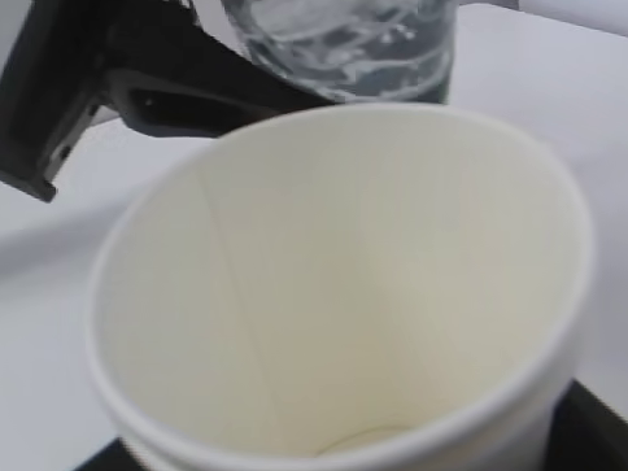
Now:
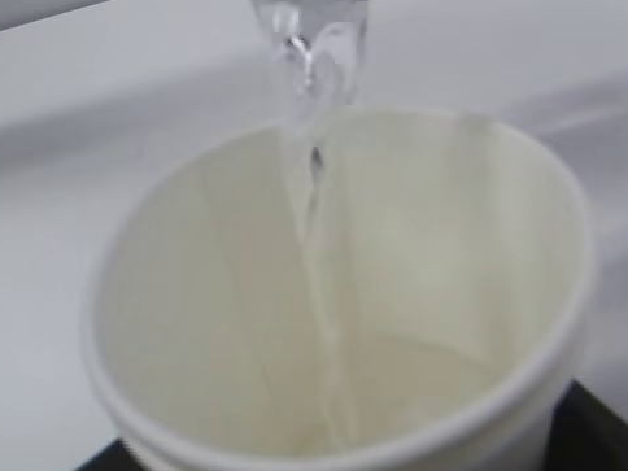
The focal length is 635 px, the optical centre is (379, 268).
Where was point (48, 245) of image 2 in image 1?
[19, 345]
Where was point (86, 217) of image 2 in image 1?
[54, 317]
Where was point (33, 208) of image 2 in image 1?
[3, 315]
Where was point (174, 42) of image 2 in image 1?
[133, 161]
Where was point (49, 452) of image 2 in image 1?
out of view
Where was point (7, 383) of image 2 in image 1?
out of view
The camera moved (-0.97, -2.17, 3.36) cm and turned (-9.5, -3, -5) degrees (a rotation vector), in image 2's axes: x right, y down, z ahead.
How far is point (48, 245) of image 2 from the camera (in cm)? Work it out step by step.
In image 1: (19, 345)
Lens distortion: small
Without the rotation = (19, 345) rotated by (9.5, 3, 5) degrees = (62, 209)
Shift in y = 209 − 245 = -36 px
Pixels from centre = 209 − 268 = -59 px
Depth = (focal length × move down − pixels from centre × move ahead) / shift = (635 × (-2.17) − (-59) × 3.36) / (-36) = (-1377.95 − (-198.24)) / (-36) = -1179.71 / (-36) = 32.8 cm
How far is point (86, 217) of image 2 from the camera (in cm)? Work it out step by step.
In image 1: (54, 317)
Lens distortion: small
Without the rotation = (54, 317) rotated by (9.5, 3, 5) degrees = (95, 185)
Shift in y = 185 − 217 = -32 px
Pixels from centre = 185 − 268 = -83 px
Depth = (focal length × move down − pixels from centre × move ahead) / shift = (635 × (-2.17) − (-83) × 3.36) / (-32) = (-1377.95 − (-278.88)) / (-32) = -1099.07 / (-32) = 34.3 cm
